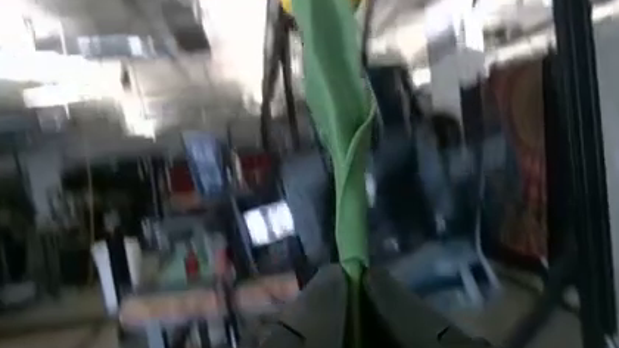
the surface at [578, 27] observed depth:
0.61 m.
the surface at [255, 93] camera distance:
4.72 m.
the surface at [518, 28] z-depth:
3.98 m.
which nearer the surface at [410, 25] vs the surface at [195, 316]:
The surface at [195, 316].
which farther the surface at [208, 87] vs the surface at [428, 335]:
The surface at [208, 87].
